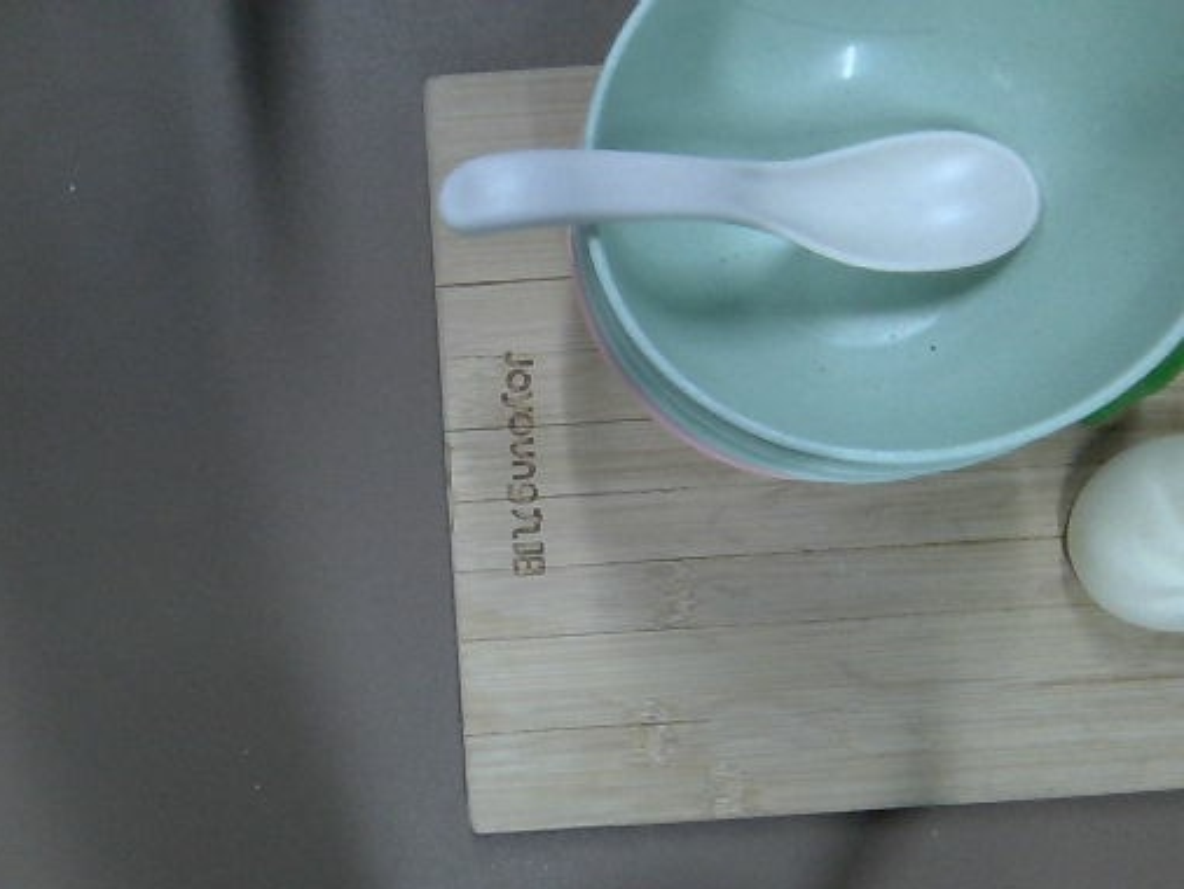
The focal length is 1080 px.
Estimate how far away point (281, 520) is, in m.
0.358
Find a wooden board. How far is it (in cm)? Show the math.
Pixel: (728, 644)
Edges: (452, 528), (1075, 491)
Span in pixels = √((1075 − 452)² + (528 − 491)²) = 624 px
Actual span ≈ 19.8 cm
Distance = focal length × actual span ÷ span in pixels = 1080 × 19.8 ÷ 624 = 34.3 cm
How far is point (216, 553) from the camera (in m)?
0.359
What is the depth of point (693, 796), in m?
0.353
